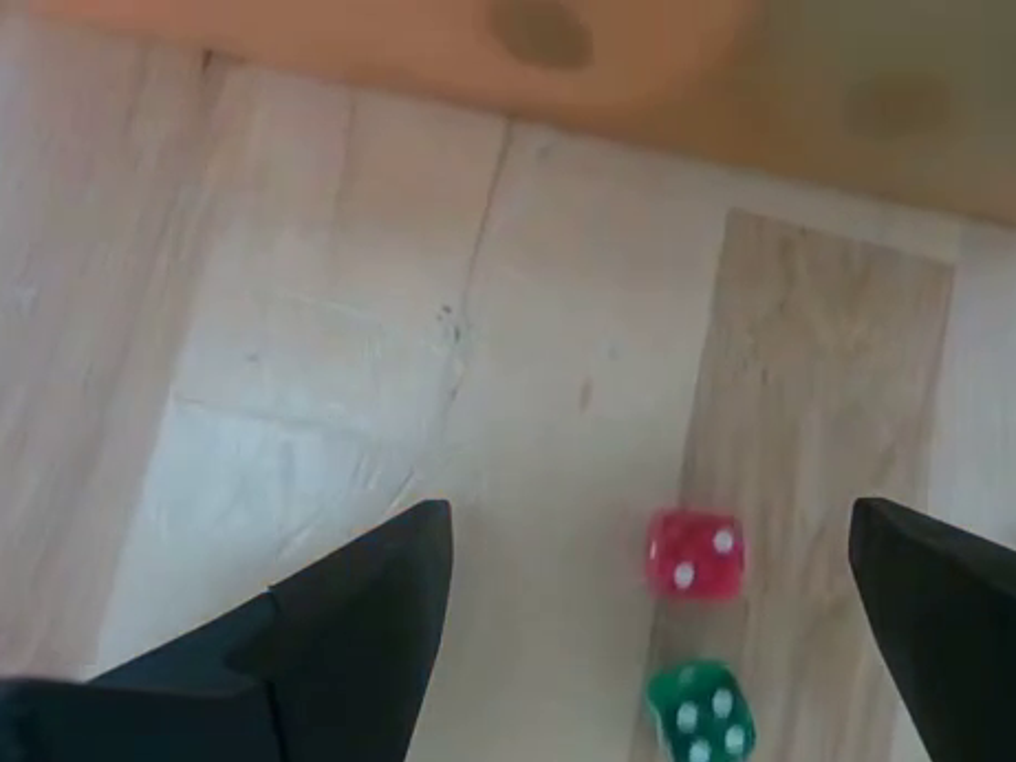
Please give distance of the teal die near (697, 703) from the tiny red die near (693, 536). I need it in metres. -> About 0.025 metres.
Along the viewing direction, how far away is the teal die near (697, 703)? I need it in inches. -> About 4.3 inches.
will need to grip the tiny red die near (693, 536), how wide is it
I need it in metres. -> About 0.015 metres.
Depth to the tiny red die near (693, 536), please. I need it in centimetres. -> About 11.2 centimetres.
